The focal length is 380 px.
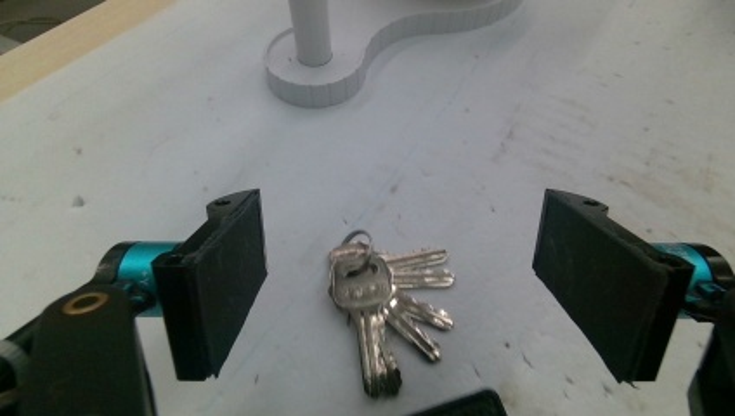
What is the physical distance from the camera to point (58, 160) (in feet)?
0.618

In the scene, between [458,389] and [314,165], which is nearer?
[458,389]

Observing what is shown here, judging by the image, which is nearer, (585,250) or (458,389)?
(585,250)

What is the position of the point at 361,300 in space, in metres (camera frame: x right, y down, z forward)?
(-0.002, 0.038, 0.152)

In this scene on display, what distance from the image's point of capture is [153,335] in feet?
0.444

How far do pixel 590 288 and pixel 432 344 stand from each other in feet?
0.242

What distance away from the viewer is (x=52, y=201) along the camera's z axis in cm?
17.5

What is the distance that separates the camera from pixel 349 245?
16.7cm

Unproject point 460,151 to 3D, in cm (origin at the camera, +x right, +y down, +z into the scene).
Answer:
(5.0, -2.9, 20.0)

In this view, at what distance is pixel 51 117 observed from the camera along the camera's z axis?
0.204 m

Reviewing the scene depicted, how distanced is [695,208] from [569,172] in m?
0.061

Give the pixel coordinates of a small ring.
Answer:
(357, 238)

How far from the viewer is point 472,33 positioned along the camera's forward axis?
258 millimetres

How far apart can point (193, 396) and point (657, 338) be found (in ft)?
0.455

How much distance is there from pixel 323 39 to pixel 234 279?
6.31 inches

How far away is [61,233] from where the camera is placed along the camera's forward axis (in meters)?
0.166

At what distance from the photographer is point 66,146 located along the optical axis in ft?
0.635

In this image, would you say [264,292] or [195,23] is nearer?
[264,292]
